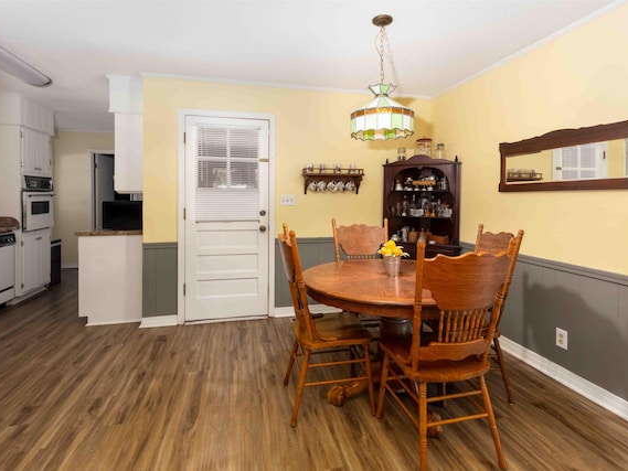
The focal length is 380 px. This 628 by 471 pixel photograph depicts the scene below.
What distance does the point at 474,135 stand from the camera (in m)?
3.47

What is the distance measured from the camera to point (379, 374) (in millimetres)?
2366

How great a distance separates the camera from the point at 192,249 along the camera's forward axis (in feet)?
12.3

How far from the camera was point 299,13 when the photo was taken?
2.42 m

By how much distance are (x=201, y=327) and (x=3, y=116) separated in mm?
3386

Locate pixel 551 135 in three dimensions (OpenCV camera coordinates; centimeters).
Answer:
(165, -70, 258)

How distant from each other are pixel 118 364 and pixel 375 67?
10.4 feet

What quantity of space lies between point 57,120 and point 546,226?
639 centimetres

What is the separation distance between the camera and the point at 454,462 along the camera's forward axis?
5.69 ft

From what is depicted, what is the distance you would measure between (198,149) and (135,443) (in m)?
2.62

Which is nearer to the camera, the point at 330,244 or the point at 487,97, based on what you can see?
the point at 487,97

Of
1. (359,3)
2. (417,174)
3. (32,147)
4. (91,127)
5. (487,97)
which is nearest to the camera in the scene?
(359,3)

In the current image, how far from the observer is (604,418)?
6.84 ft

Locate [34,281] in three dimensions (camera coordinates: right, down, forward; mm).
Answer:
(-3478, 578, 4823)

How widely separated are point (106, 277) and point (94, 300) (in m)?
0.25

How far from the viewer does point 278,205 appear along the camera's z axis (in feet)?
12.7

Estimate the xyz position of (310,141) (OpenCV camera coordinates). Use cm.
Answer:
(-3, -97, 393)

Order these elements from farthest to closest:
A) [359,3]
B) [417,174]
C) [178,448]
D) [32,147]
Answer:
[32,147] → [417,174] → [359,3] → [178,448]

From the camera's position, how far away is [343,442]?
189cm

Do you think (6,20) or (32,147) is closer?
(6,20)

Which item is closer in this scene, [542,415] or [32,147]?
[542,415]

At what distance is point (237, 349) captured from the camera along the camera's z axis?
10.2ft

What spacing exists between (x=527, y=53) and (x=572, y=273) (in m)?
1.68
